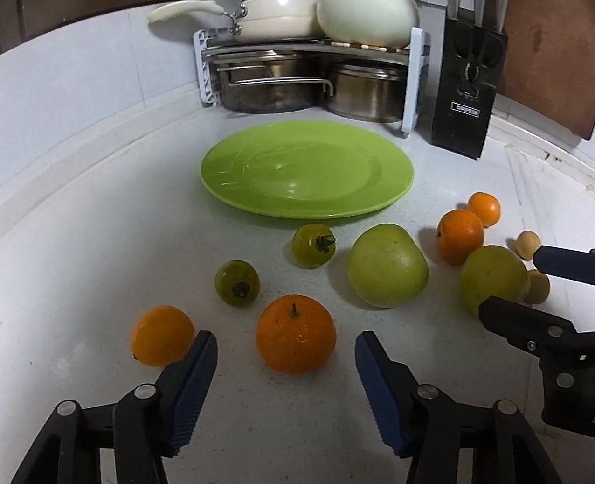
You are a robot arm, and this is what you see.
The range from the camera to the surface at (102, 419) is 5.5 cm.
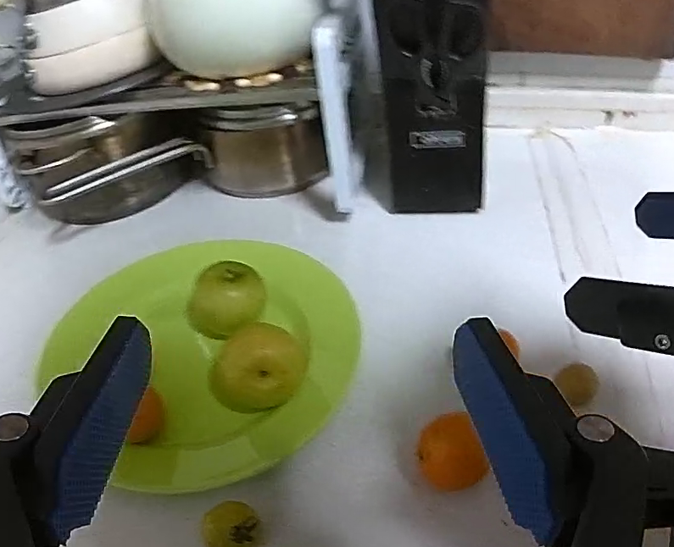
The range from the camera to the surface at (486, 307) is 35.5 cm.
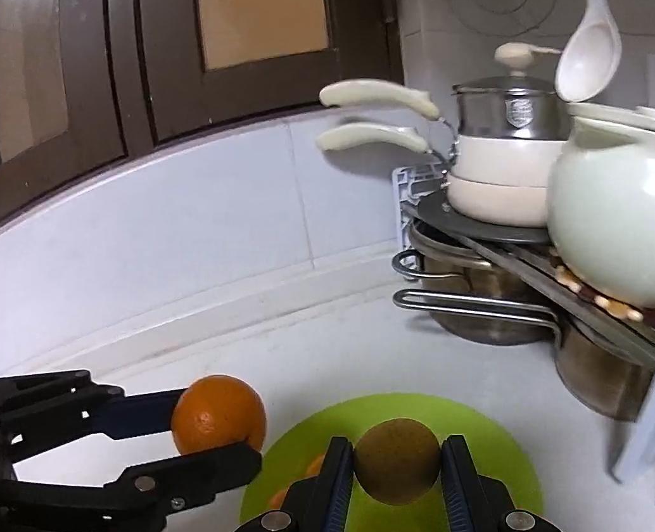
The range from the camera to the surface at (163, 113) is 47.0 cm.
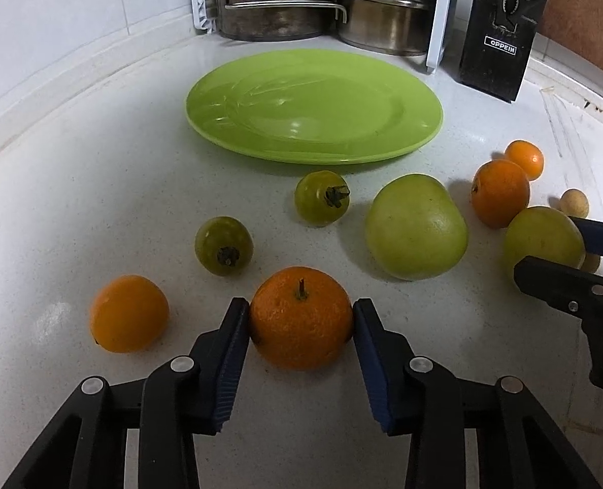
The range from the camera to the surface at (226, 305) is 14.3 cm.
